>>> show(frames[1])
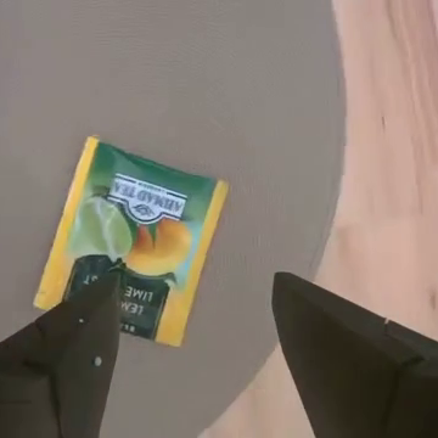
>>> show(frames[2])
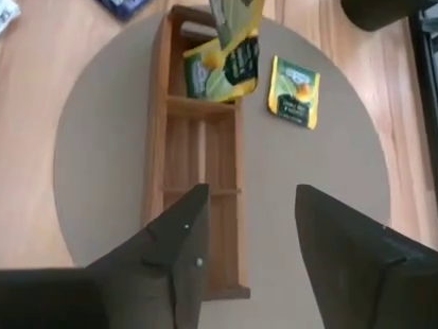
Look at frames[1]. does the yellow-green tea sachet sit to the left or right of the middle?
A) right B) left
B
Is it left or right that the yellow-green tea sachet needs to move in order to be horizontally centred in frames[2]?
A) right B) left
B
